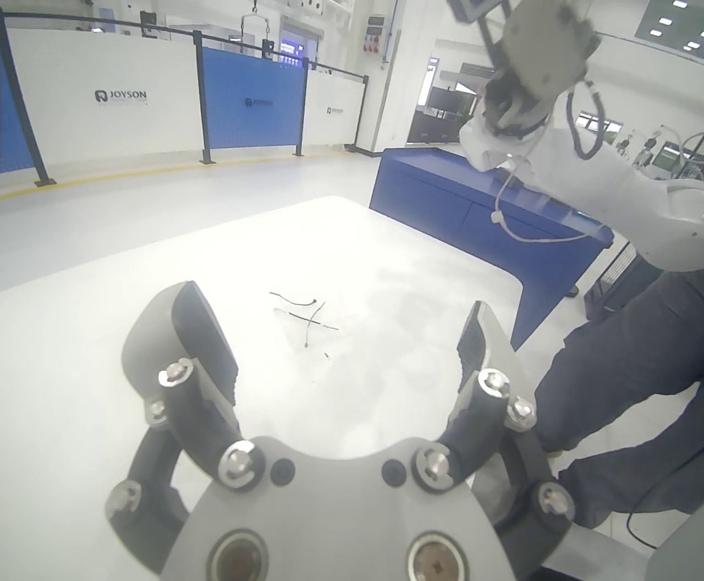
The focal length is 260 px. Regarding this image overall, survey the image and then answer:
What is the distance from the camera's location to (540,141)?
0.301 m

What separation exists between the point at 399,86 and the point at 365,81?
537 millimetres

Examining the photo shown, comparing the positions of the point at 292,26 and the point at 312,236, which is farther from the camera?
the point at 292,26

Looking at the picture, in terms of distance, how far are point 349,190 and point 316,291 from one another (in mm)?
2847

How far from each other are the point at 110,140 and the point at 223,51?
1.369m

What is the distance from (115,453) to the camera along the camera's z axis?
22.4 centimetres

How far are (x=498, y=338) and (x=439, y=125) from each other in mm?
6794

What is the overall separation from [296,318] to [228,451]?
1.122ft

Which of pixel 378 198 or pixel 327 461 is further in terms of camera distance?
pixel 378 198

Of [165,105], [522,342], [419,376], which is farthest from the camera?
[165,105]

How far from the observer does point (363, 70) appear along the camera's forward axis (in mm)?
3843

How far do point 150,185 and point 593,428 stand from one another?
10.265ft

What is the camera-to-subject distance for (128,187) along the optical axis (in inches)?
85.13

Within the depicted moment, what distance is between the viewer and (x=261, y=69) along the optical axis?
277.8 centimetres

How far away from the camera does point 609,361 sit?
0.537 metres

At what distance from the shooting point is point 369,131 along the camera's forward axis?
166.93 inches

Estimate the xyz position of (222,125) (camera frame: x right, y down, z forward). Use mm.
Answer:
(-1324, -1813, 2830)

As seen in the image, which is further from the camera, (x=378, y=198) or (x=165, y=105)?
(x=165, y=105)

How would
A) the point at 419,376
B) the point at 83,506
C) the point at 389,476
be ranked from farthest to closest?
the point at 419,376 → the point at 83,506 → the point at 389,476

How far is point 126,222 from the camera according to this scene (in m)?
1.763

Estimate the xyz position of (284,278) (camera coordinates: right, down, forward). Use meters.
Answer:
(-0.103, -0.021, 0.470)

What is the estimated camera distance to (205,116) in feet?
8.725

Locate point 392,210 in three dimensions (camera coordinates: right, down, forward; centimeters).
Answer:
(16.4, -25.5, 85.1)
